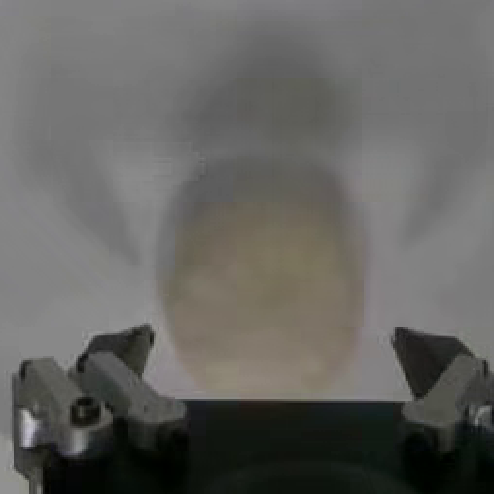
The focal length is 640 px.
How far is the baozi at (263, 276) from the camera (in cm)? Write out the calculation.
Physical size ≈ 8.3 cm
Edges: (162, 276), (362, 276)
Size in the image = 362 - 162 = 200 px
Distance = focal length × physical size / size in the image = 640 × 8.3 / 200 = 26.6 cm
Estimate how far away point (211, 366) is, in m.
0.26
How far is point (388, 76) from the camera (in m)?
0.27
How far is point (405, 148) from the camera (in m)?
0.27
